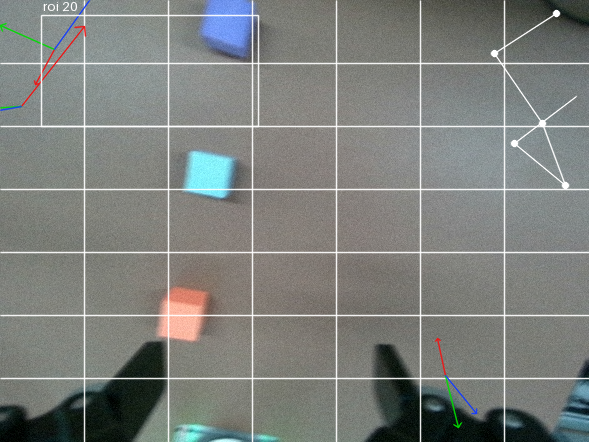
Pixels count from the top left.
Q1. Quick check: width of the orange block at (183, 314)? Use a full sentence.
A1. The width of the orange block at (183, 314) is 67 mm.

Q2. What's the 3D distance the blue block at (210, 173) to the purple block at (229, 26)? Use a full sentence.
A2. In the real scene, the blue block at (210, 173) and the purple block at (229, 26) are separated by 202 mm, point to point.

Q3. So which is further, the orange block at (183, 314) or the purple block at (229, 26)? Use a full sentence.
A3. Given the orange block at (183, 314) and the purple block at (229, 26), the farther one from the lens is the orange block.

